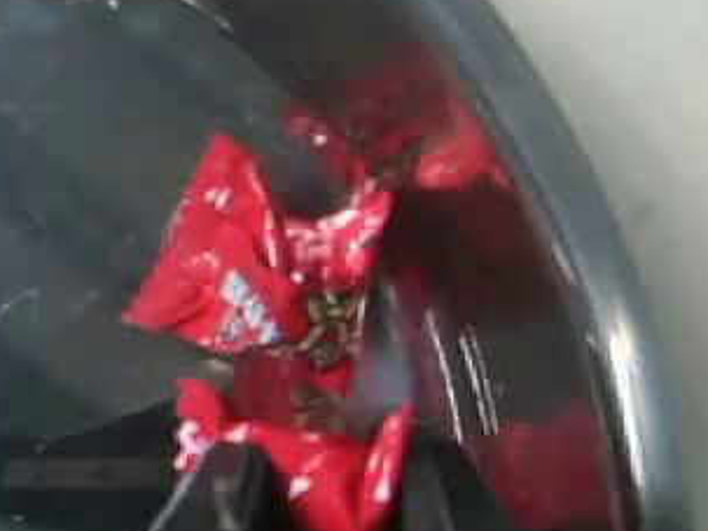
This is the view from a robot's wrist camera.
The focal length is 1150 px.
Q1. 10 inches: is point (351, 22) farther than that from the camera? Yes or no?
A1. No.

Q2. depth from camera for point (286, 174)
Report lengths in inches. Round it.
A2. 6

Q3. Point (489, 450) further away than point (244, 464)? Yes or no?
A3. Yes.

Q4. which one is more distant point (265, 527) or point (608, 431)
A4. point (608, 431)

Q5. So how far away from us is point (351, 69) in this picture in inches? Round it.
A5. 6

